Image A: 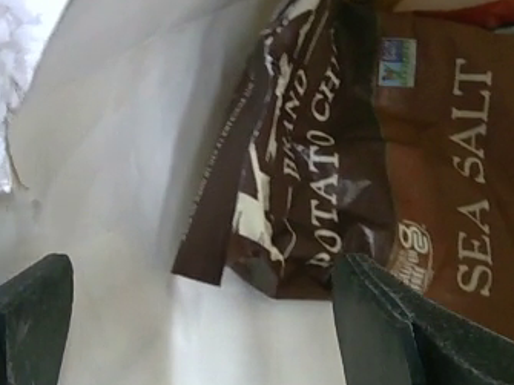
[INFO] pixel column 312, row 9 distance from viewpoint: 24 cm.
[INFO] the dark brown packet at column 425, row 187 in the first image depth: 29 cm.
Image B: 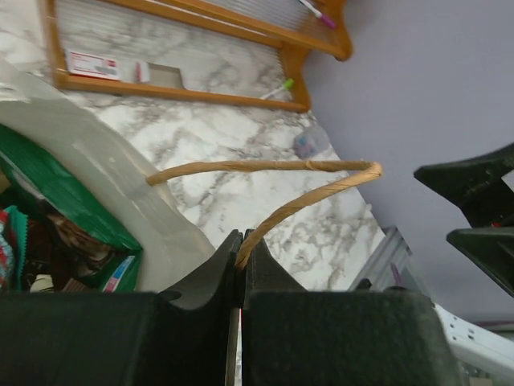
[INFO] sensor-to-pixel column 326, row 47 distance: 58 cm.
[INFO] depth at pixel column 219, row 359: 6 cm.
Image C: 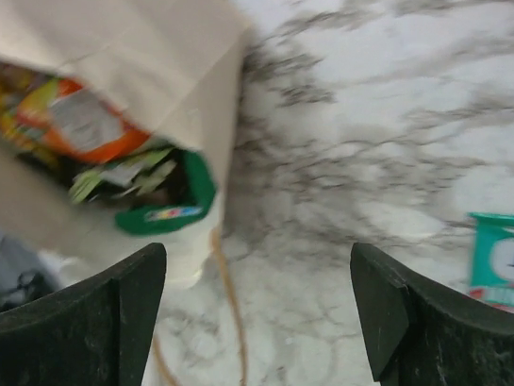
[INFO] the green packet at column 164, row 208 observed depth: 34 cm.
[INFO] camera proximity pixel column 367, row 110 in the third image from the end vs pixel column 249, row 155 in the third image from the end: Pixel column 249, row 155 in the third image from the end.
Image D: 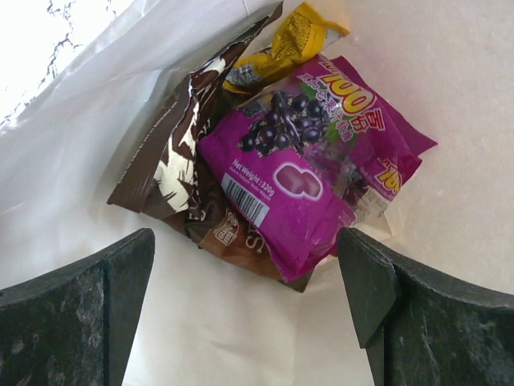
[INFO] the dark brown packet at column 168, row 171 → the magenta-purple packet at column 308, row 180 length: 11 cm.
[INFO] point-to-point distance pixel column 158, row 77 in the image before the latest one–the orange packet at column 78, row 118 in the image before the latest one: 12 cm.
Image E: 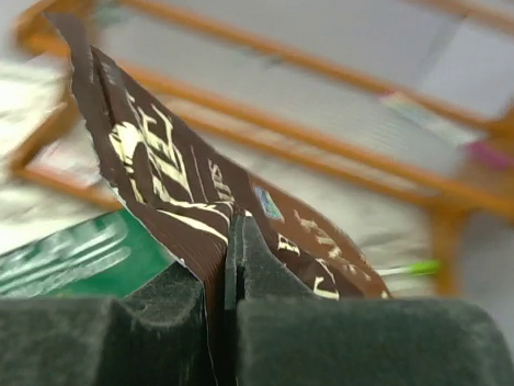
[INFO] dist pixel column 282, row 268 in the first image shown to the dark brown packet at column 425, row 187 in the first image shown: 9 cm.
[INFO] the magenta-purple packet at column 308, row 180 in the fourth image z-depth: 25 cm.
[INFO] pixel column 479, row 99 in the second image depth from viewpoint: 57 cm.
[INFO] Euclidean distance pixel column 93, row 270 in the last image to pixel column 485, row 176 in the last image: 38 cm.
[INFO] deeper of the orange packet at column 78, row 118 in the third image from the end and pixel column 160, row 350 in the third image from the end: Pixel column 160, row 350 in the third image from the end.
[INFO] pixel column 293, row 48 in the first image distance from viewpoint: 24 cm.
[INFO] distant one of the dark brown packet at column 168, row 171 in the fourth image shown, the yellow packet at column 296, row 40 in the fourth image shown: The yellow packet.
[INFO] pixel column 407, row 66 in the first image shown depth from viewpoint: 31 cm.
